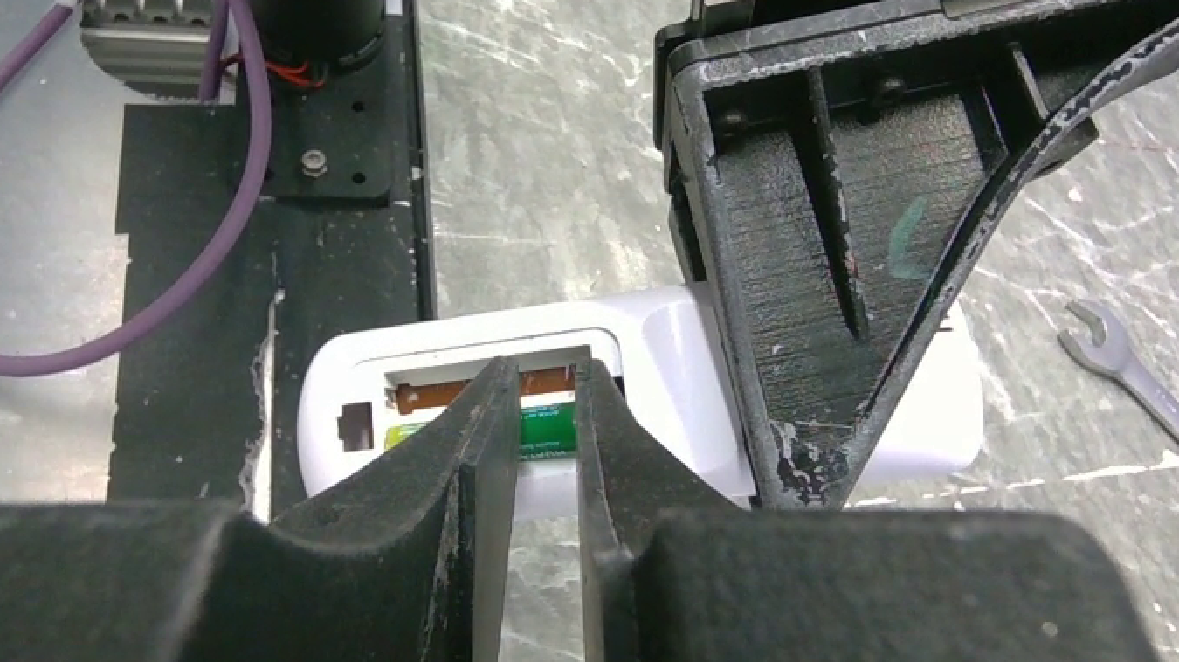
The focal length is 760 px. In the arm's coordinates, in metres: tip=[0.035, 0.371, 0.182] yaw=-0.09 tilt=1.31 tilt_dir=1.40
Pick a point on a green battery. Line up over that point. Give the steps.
Green battery: pixel (549, 437)
Where the gripper would land: (532, 384)
Gap right in the image ≈ 0.002 m
Gap up in the image ≈ -0.012 m
Image right, in the arm's axes = (cos(yaw), sin(yaw)) = (cos(-0.09), sin(-0.09)) = (0.996, -0.090)
Image up, in the arm's axes = (-sin(yaw), cos(yaw)) = (0.090, 0.996)
Move = gap right × image right + gap up × image up = 0.002 × (0.996, -0.090) + (-0.012) × (0.090, 0.996) = (0.001, -0.012) m
Goal = tip + move = (0.035, 0.371) + (0.001, -0.012) = (0.036, 0.359) m
Distance to move = √(0.001² + (-0.012)²) = 0.012 m
Lined up already (within 0.02 m)? 0.012 < 0.02, so yes
